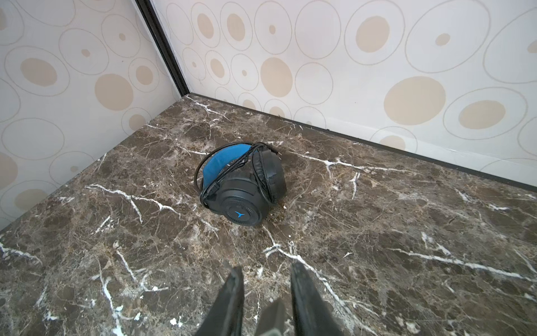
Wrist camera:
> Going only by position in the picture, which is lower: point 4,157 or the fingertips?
The fingertips are lower in the picture.
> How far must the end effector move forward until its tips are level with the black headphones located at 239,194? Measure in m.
Still 0.195 meters.
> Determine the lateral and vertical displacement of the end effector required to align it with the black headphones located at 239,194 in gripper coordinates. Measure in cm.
It's 4.4 centimeters to the left and 9.1 centimeters down.
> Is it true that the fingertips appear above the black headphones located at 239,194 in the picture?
No.
